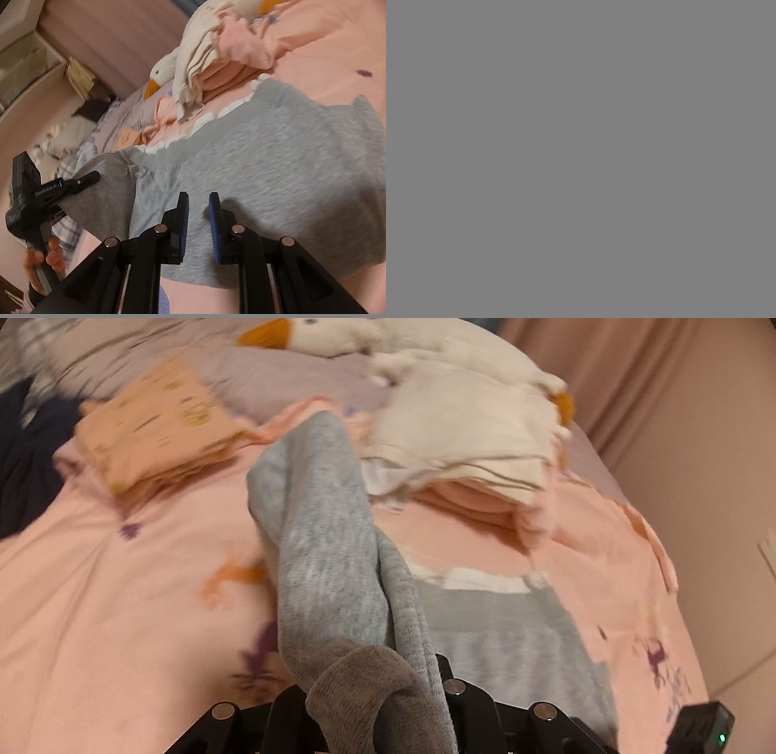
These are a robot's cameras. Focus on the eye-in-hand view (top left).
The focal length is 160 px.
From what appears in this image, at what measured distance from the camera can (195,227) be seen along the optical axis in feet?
0.498

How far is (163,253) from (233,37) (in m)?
0.313

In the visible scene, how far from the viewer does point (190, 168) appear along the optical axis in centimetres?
22.1

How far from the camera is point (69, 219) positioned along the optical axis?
1.941 ft

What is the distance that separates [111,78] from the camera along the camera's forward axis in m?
1.296

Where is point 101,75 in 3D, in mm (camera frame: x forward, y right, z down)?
(1271, -894, -791)

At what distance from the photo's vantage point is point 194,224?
15.5cm

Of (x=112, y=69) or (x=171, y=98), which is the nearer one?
(x=171, y=98)

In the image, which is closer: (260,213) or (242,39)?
(260,213)

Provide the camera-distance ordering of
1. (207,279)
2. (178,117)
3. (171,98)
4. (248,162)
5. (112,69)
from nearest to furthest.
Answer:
1. (207,279)
2. (248,162)
3. (178,117)
4. (171,98)
5. (112,69)

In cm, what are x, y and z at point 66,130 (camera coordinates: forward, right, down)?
(103.8, -104.7, -21.4)

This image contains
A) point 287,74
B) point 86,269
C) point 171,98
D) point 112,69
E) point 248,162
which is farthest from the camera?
point 112,69

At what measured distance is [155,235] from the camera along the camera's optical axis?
73 millimetres

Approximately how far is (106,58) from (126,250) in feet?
5.254

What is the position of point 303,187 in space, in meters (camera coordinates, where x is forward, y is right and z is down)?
(0.109, 0.089, 0.025)

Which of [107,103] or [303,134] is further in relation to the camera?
[107,103]

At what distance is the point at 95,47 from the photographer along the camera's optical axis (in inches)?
40.78

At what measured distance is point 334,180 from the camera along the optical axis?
0.087m

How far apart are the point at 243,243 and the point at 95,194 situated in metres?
0.235

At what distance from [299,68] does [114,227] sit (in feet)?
1.308

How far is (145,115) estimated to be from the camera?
1.886 feet

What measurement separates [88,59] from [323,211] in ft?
5.947

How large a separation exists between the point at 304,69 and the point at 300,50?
0.093 m
